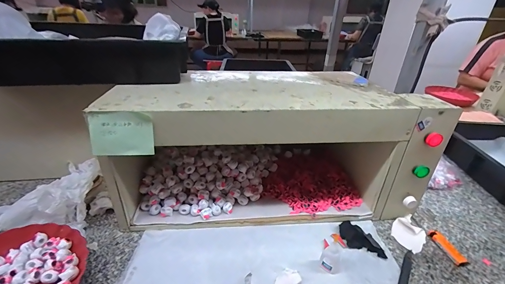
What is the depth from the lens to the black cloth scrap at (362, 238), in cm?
51.6
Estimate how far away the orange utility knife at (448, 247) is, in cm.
51.7
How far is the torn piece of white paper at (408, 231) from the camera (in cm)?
54.3
